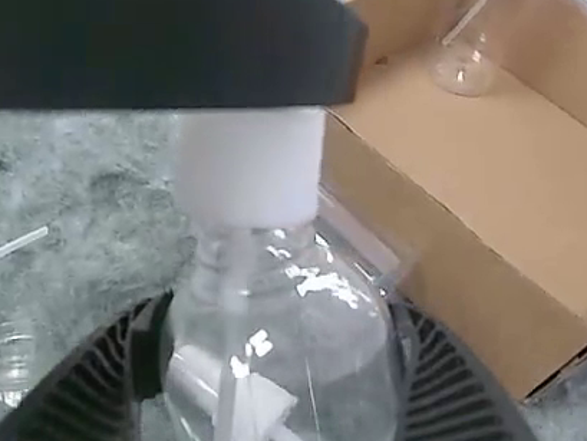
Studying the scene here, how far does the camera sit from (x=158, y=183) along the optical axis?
0.267 m

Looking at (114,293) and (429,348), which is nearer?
(429,348)

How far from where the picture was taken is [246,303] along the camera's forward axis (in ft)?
0.385

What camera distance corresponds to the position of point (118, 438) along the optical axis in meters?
0.096

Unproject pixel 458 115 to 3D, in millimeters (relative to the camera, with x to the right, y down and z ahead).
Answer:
(95, -60, 370)

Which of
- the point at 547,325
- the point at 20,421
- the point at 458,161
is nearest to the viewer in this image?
the point at 20,421

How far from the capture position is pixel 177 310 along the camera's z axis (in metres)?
0.125

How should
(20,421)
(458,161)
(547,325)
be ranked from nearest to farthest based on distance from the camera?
(20,421) < (547,325) < (458,161)

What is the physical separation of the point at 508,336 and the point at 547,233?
108 mm

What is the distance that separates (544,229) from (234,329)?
25.3cm

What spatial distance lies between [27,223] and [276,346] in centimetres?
16.1

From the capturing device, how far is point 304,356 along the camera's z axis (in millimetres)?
119

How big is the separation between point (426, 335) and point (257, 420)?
3.5 centimetres

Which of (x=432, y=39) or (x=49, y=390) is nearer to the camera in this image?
(x=49, y=390)

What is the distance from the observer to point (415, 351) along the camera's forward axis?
0.115 m

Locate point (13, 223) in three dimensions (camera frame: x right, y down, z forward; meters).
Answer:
(-0.106, 0.001, 0.244)

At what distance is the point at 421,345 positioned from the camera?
0.116 m

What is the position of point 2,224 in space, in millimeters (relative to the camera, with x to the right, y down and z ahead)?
(-110, 2, 244)

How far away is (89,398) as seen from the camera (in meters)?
0.103

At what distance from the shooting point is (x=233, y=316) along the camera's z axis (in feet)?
0.387

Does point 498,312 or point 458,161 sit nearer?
point 498,312

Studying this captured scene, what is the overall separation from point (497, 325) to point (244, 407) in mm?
147
